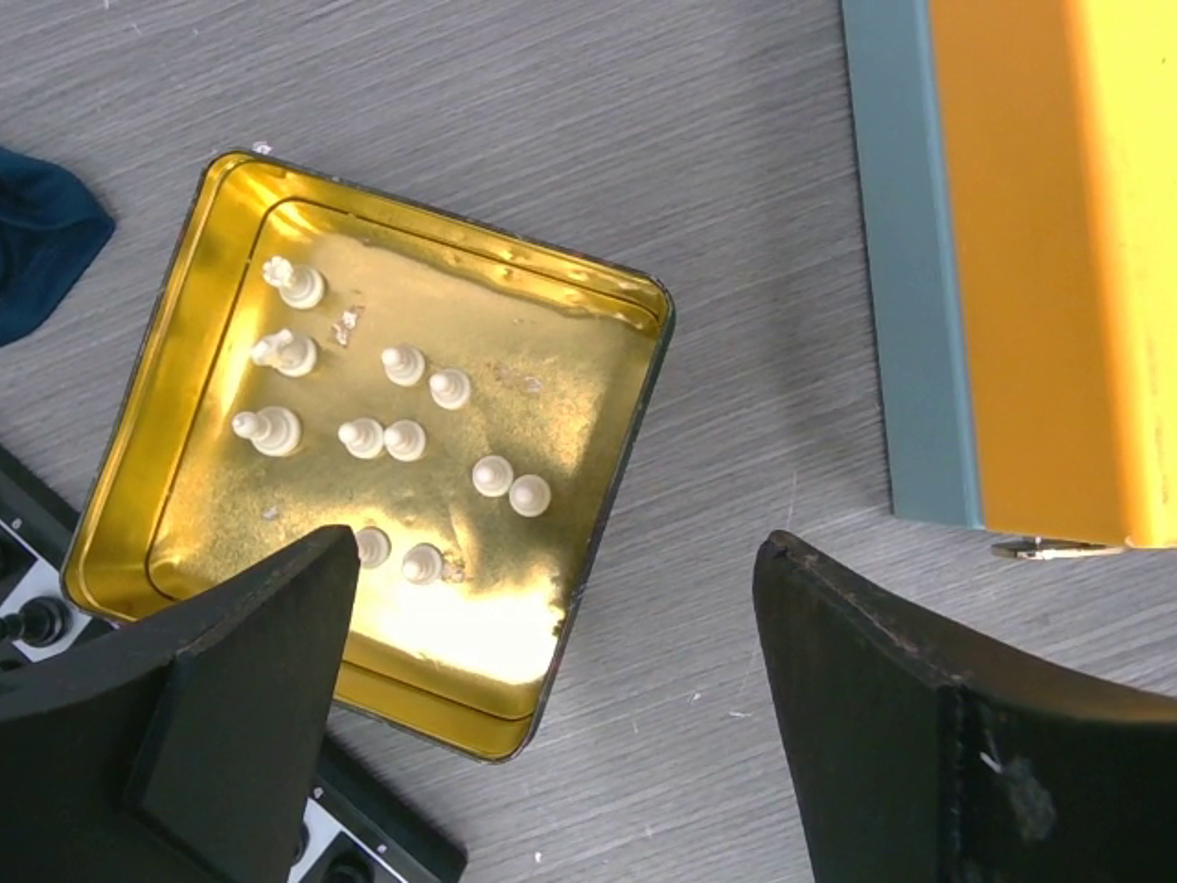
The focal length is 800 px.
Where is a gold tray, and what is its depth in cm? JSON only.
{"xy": [523, 313], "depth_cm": 31.5}
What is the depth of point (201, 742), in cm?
8.7
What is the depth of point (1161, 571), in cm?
29.8
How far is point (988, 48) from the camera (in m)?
0.201
